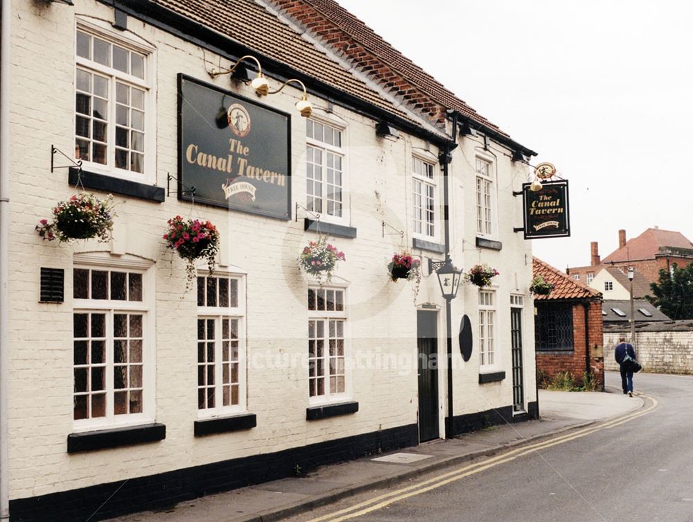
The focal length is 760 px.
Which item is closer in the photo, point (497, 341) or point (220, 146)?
point (220, 146)

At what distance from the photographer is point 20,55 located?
25.3 feet

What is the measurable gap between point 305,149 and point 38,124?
491 cm

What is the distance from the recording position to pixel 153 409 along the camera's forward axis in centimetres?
902

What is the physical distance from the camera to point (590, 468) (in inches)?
462

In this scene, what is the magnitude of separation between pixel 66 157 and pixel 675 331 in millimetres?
35324

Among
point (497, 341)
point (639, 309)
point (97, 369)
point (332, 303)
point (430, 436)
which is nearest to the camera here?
point (97, 369)

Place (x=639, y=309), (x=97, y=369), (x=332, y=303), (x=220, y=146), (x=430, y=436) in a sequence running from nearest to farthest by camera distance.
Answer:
(x=97, y=369)
(x=220, y=146)
(x=332, y=303)
(x=430, y=436)
(x=639, y=309)

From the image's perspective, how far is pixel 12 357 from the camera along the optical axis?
24.4 feet

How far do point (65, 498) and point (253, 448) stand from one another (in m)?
3.11

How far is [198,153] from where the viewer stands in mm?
9859

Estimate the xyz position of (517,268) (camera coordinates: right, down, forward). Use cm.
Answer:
(433, 19, 1920)

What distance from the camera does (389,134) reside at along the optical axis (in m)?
14.0

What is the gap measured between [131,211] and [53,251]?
3.89 feet

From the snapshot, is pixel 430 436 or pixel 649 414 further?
pixel 649 414

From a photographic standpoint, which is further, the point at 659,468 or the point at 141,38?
the point at 659,468

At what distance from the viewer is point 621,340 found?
1554 inches

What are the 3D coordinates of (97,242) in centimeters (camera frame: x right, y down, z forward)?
(-274, -20, 835)

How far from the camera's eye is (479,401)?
16.8 meters

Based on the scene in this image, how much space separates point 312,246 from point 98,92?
3979 millimetres

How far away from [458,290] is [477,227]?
1.97m

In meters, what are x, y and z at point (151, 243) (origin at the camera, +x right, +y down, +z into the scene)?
(-2.33, -0.21, 9.06)

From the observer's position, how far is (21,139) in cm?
767
